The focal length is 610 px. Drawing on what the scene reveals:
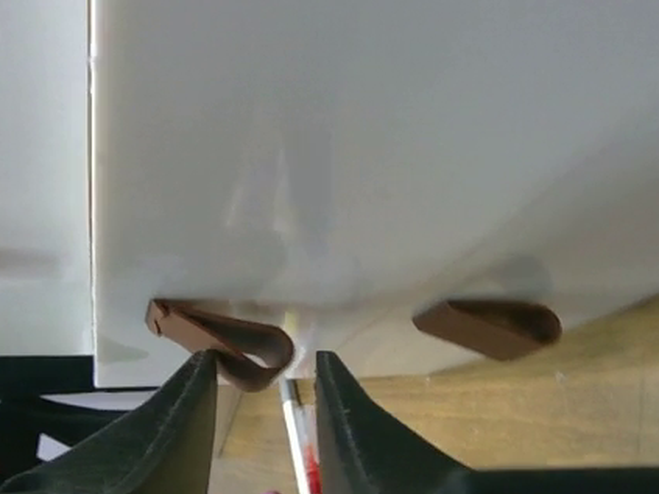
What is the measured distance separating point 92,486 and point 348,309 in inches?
4.14

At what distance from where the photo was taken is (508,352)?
0.594ft

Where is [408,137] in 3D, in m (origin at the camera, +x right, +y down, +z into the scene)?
(0.011, -0.016, 0.090)

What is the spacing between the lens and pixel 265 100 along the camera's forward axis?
79 mm

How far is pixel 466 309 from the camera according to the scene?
16.7cm

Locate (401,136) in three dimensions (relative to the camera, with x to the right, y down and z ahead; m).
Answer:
(0.010, -0.016, 0.089)

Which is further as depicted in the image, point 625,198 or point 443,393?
point 443,393

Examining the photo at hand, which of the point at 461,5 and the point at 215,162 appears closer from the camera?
the point at 461,5

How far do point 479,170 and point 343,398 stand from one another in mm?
45

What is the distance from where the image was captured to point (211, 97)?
0.253 ft

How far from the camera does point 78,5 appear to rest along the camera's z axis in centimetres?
6.8

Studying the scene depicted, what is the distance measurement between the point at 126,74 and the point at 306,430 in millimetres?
403

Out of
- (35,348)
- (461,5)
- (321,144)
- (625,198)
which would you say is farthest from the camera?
(35,348)

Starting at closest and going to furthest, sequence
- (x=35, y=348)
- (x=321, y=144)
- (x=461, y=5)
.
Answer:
(x=461, y=5) → (x=321, y=144) → (x=35, y=348)

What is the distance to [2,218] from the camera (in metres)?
0.115

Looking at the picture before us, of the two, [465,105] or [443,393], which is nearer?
[465,105]

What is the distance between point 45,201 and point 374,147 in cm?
6.2

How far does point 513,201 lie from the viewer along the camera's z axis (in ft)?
0.367

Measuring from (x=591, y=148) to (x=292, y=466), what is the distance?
0.435 m

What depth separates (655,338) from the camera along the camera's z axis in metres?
0.176

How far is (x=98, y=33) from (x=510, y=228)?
0.280 ft

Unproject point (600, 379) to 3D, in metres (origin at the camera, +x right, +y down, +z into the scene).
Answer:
(0.085, 0.042, 0.194)

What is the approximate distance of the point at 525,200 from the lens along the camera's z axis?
11.2 centimetres
